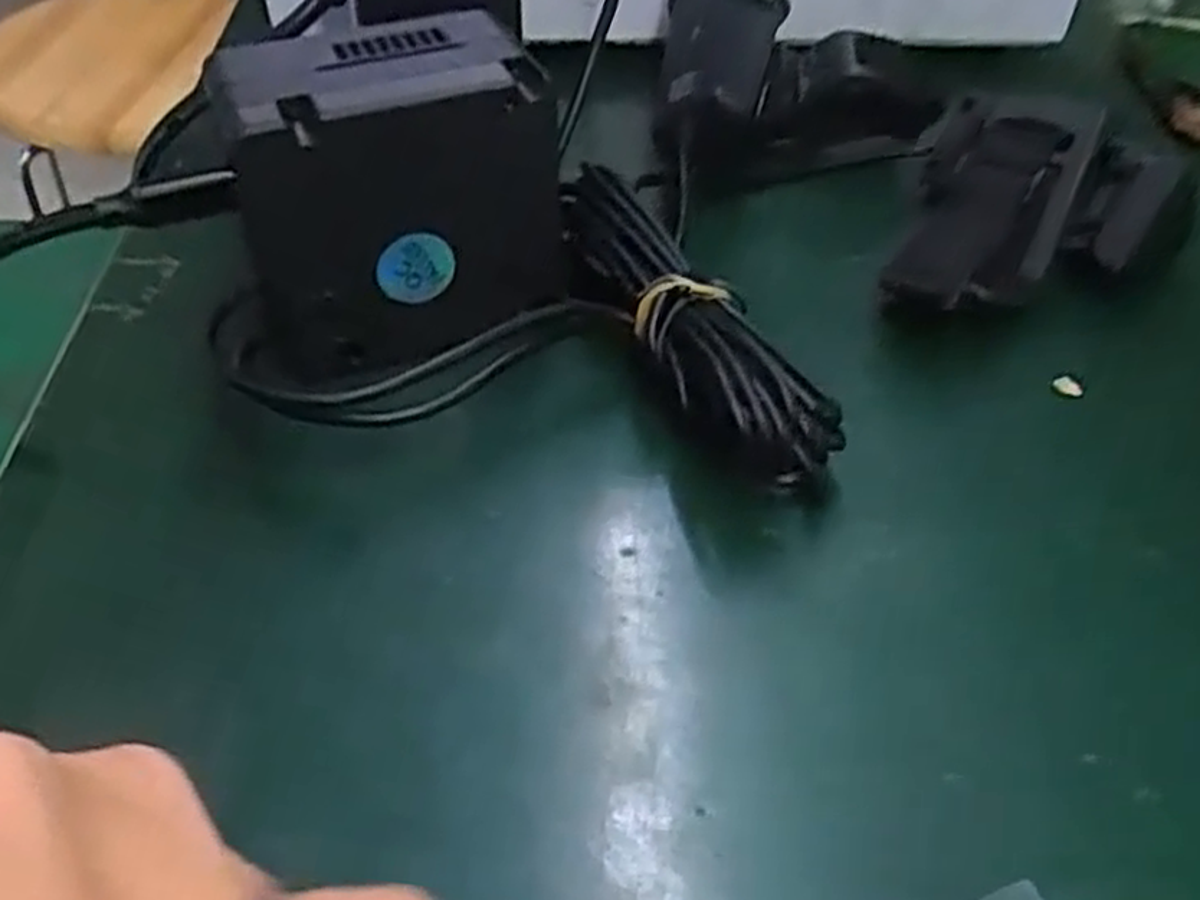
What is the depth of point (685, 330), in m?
0.258
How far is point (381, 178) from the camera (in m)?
0.256
